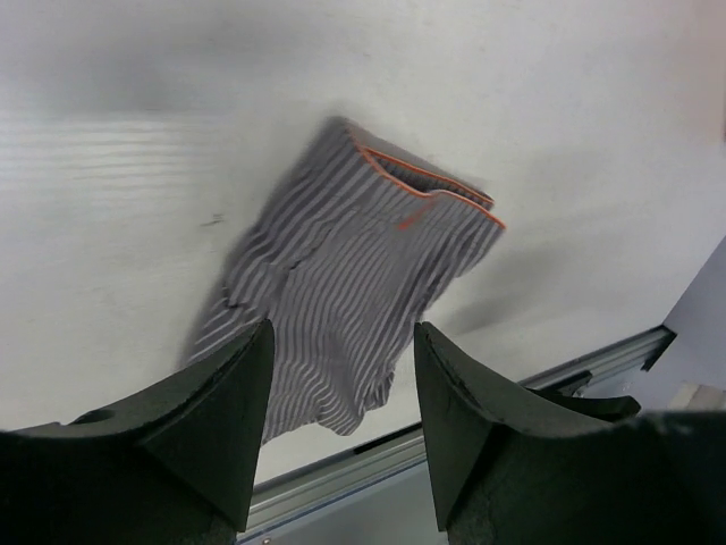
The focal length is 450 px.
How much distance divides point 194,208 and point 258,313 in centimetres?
7.6

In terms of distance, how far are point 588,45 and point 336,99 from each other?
18.4 cm

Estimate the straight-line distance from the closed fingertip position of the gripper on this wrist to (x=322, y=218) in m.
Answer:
0.120

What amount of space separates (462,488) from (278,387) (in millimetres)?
250

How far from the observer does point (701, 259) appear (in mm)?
633

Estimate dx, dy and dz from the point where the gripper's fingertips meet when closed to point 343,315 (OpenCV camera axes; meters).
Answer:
(-0.007, 0.009, 0.170)

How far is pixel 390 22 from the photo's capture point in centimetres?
21.9

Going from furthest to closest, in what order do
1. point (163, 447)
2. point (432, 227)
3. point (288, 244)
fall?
1. point (432, 227)
2. point (288, 244)
3. point (163, 447)

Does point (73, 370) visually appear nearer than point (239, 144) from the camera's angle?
No

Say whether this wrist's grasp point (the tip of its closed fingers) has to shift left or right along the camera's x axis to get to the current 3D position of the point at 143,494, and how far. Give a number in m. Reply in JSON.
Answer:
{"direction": "left", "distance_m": 0.025}

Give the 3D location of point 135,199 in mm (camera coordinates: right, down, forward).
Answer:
(-107, -37, 211)

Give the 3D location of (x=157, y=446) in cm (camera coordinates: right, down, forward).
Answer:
(-3.0, 2.5, 6.5)

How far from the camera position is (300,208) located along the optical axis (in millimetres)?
251

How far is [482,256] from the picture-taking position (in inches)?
14.01

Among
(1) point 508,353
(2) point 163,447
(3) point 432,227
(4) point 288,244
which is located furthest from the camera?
(1) point 508,353

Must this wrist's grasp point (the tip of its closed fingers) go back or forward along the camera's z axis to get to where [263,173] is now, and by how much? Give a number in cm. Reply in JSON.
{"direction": "forward", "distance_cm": 8.5}

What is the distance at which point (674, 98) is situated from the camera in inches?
14.63

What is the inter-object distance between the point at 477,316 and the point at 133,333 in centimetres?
29.7

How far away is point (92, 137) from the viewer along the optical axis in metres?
0.187

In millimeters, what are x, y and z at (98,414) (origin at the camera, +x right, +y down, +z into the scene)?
(-45, 23, 75)

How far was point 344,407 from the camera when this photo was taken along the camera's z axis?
0.370 meters

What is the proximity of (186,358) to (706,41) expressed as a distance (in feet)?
1.493

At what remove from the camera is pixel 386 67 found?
0.233 meters

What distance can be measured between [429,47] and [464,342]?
287 millimetres

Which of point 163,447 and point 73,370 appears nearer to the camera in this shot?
point 163,447

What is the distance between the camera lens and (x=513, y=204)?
35.2 cm

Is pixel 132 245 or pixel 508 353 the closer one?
pixel 132 245
